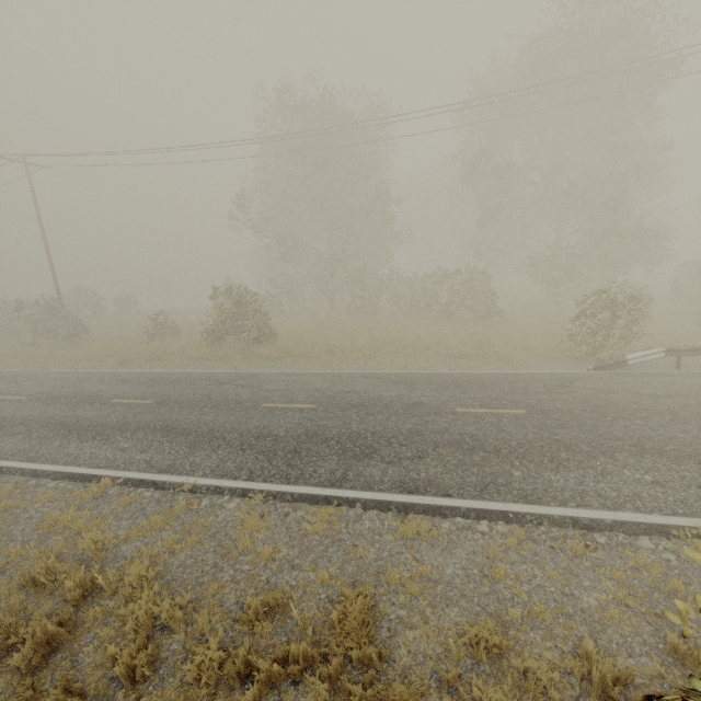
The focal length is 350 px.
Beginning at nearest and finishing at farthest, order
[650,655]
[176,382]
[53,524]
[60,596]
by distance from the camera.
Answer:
[650,655], [60,596], [53,524], [176,382]

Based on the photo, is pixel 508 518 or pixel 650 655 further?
pixel 508 518

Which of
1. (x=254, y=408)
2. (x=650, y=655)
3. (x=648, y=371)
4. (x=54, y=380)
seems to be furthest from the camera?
(x=54, y=380)

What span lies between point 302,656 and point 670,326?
67.4ft

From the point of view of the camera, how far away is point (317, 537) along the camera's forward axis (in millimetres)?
5996

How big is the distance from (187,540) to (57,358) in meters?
20.6

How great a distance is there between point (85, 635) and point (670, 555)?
826 cm

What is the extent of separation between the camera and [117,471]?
8.16 metres

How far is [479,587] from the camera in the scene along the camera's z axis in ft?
16.0

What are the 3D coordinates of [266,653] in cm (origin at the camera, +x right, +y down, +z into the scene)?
(-102, 370, 428)

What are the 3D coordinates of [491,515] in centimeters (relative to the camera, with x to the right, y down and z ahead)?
(243, 285, 605)

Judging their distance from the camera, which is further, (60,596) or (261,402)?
(261,402)

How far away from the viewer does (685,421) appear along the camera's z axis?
8.18 meters

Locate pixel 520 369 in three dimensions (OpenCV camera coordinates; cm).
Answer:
(638, 72, 1312)

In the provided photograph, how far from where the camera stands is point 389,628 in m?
4.45

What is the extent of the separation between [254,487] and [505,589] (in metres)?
4.77

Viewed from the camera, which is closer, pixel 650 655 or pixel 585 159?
pixel 650 655

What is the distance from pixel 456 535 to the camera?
580cm

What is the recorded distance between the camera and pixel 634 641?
410cm

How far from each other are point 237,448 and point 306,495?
2.64 meters

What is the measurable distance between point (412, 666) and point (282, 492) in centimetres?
374

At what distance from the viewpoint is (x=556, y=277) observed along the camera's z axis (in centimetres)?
2188

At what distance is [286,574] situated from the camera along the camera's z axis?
5332 millimetres
